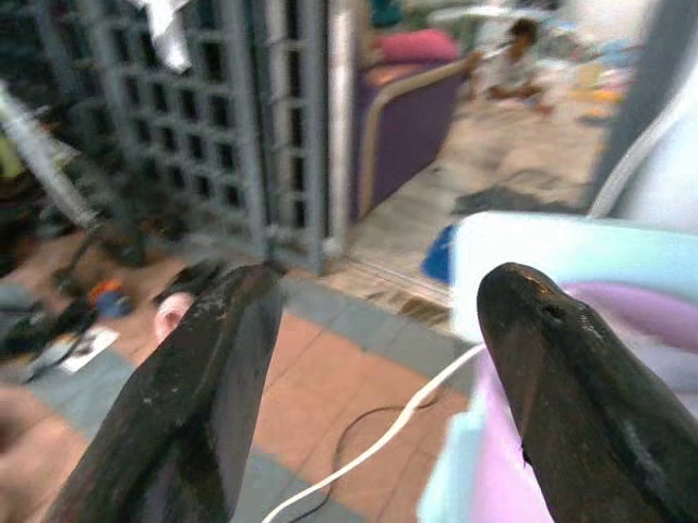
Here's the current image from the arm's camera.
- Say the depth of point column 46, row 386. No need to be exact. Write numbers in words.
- one hundred two centimetres
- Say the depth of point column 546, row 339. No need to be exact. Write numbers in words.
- seven centimetres
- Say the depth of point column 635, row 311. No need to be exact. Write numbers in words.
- forty-eight centimetres
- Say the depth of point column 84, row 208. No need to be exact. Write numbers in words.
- one hundred twenty-seven centimetres
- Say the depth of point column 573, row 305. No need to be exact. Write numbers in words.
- eight centimetres
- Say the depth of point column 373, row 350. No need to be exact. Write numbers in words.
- one hundred thirteen centimetres
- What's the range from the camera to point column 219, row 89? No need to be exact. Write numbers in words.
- one hundred fifteen centimetres
